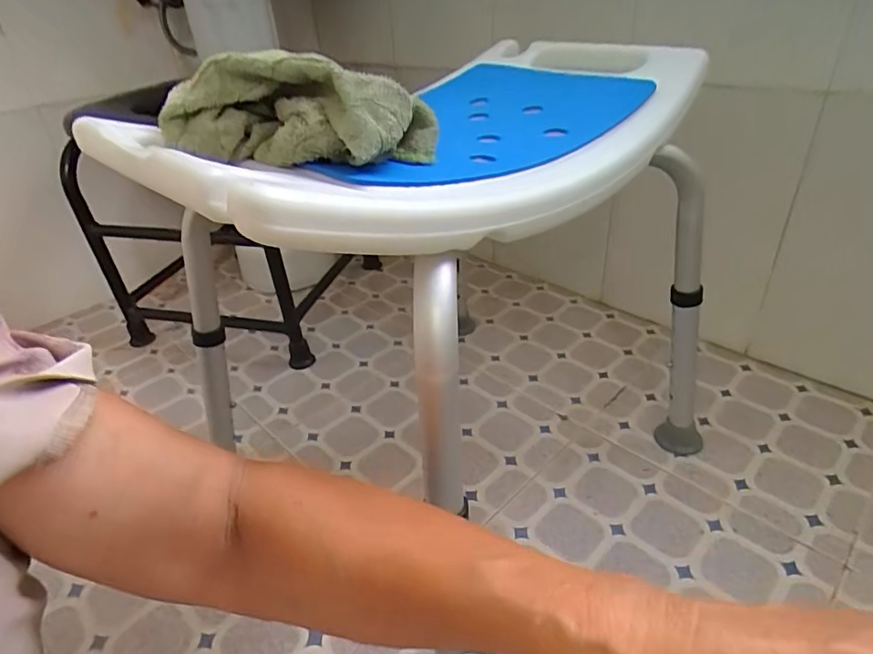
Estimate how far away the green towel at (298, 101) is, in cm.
32.4
